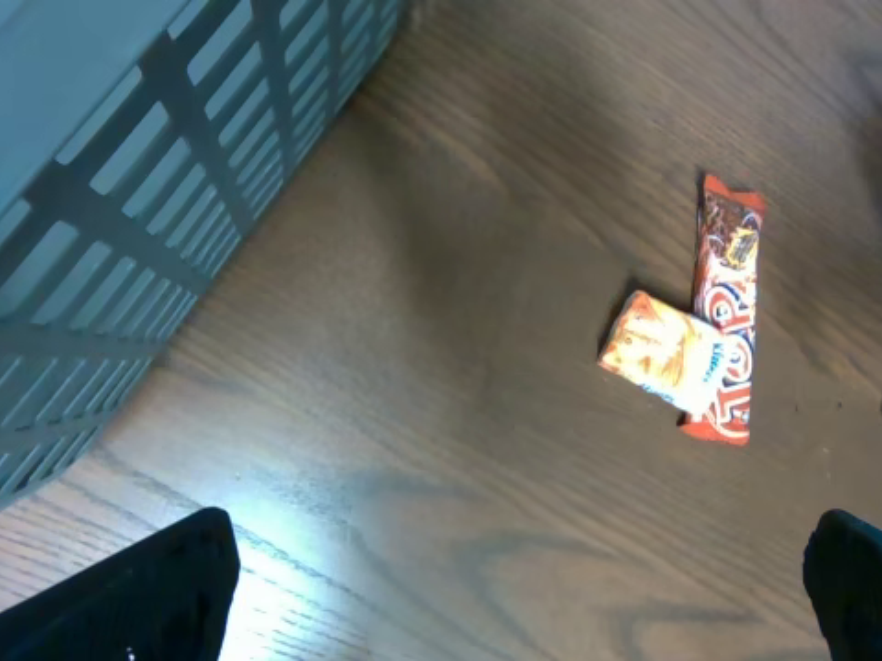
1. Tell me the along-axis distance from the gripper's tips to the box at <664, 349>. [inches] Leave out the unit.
10.2
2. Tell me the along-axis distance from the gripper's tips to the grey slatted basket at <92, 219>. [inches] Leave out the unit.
3.4
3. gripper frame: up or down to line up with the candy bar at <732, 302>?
down
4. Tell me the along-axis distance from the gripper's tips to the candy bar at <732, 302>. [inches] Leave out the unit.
11.8
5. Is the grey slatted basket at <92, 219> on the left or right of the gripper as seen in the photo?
left
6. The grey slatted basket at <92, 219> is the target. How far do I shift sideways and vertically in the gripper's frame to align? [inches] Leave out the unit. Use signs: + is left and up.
[4.6, 1.1]
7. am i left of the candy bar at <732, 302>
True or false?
true
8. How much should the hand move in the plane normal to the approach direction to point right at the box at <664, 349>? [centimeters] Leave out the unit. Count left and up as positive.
[-9.1, -10.2]
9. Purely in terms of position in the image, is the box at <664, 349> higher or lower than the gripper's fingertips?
higher
